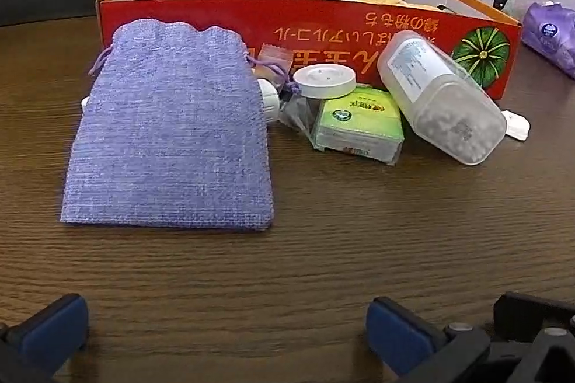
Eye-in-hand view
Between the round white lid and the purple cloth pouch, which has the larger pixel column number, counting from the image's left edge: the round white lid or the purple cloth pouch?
the round white lid

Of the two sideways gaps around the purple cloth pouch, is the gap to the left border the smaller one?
yes

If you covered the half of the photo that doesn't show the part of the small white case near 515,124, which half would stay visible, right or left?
right

